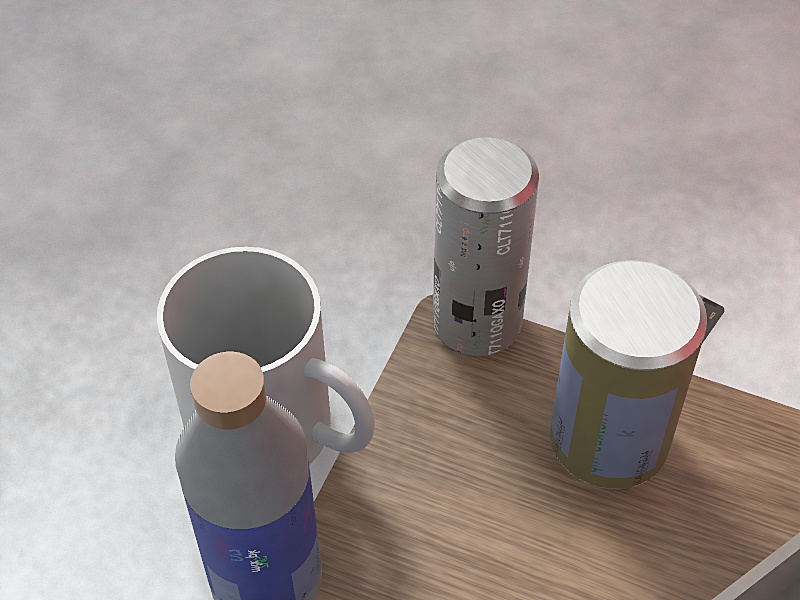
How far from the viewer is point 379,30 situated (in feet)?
3.058

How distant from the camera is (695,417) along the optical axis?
73.0cm

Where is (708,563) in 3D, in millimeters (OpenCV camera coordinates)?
(161, 137, 675)

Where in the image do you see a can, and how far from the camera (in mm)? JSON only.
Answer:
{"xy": [482, 244], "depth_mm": 671}

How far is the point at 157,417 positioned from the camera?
732 mm

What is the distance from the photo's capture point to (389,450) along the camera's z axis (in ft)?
2.355

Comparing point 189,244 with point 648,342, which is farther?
point 189,244

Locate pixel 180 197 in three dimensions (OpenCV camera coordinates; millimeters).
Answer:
(-142, -66, 834)

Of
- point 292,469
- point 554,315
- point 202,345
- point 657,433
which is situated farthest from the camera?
point 554,315

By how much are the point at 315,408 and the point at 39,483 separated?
0.526 ft

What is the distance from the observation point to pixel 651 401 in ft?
2.067

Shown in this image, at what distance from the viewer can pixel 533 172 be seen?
2.178 feet

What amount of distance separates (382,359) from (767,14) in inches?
16.20

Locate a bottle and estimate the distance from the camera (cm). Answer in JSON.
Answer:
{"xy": [248, 486], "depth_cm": 55.0}

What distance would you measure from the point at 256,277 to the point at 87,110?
268 millimetres

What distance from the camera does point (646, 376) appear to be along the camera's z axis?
61.2 centimetres

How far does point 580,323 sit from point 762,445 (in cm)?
16.6

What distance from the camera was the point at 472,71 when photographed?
905 millimetres

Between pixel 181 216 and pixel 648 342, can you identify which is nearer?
pixel 648 342
